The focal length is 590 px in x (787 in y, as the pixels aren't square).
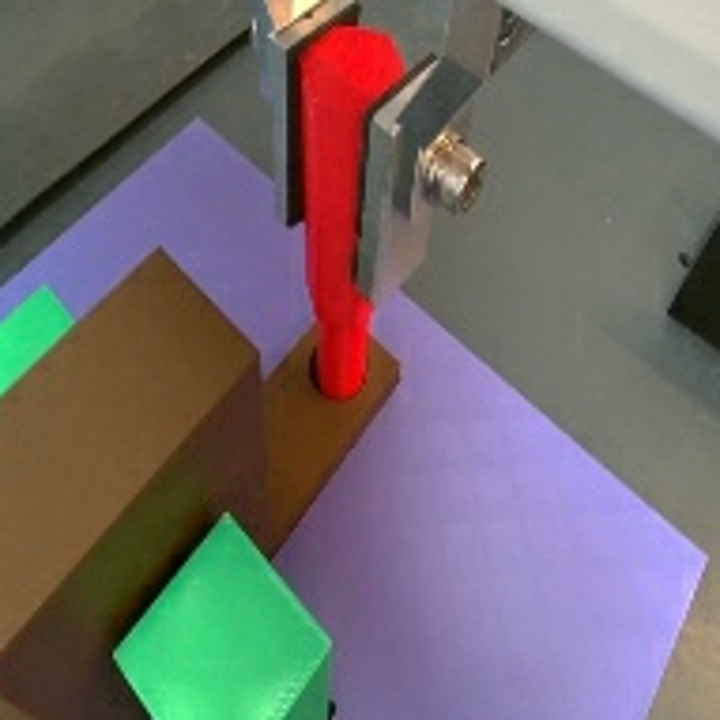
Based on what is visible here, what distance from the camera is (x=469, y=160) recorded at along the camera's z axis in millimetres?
120

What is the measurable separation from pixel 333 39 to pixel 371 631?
117 mm

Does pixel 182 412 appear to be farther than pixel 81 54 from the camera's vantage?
No

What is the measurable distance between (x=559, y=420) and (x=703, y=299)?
0.080 metres

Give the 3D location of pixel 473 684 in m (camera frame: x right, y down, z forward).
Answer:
(0.030, 0.066, 0.163)

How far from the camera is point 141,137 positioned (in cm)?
32.9

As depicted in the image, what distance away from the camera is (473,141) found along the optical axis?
0.341 metres

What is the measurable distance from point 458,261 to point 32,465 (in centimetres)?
23.5

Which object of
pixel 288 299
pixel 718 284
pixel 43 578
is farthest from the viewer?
pixel 718 284

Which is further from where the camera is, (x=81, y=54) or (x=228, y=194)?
(x=81, y=54)

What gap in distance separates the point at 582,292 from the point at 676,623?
0.148 meters

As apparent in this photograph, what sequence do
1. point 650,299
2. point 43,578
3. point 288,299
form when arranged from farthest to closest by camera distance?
point 650,299 > point 288,299 > point 43,578

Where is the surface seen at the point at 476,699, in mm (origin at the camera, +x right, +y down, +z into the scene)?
(31, 68, 161)

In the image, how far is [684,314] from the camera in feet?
0.944

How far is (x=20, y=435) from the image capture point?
0.099 metres

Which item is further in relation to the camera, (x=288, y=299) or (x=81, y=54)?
(x=81, y=54)

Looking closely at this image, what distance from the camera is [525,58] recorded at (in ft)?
1.238

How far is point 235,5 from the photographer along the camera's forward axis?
1.182 feet

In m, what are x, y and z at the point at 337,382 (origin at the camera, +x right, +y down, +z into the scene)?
(-0.007, 0.005, 0.181)

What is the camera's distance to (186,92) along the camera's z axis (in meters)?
0.349

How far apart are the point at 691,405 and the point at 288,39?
227 millimetres

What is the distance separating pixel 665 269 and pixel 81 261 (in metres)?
0.274

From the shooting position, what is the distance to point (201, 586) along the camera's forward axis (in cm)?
11.4
